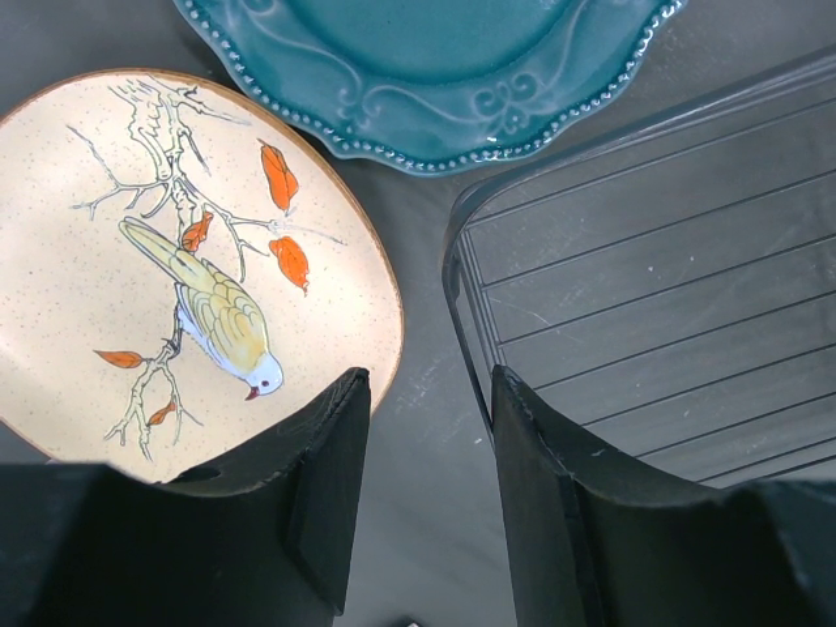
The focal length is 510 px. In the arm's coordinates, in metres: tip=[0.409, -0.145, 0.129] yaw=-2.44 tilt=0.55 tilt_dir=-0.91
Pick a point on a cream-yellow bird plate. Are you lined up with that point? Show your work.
Cream-yellow bird plate: at (199, 277)
Spot straight below the gripper: (425, 283)
Offset right in the picture: about -0.106 m
Offset up in the picture: about 0.008 m
Picture right, in the arm's axes = (cos(yaw), sin(yaw)) = (cos(-2.44), sin(-2.44)) = (-0.764, -0.645)
Picture up, in the arm's axes = (-sin(yaw), cos(yaw)) = (0.645, -0.764)
Move = offset right * picture right + offset up * picture up = -0.106 * (-0.764, -0.645) + 0.008 * (0.645, -0.764) = (0.086, 0.062) m
New position = tip + move = (0.409, -0.145) + (0.086, 0.062) = (0.495, -0.083) m
Length of the move = sqrt(0.086^2 + 0.062^2) = 0.106 m
Lined up (within 0.02 m)? 0.106 >= 0.02, so no
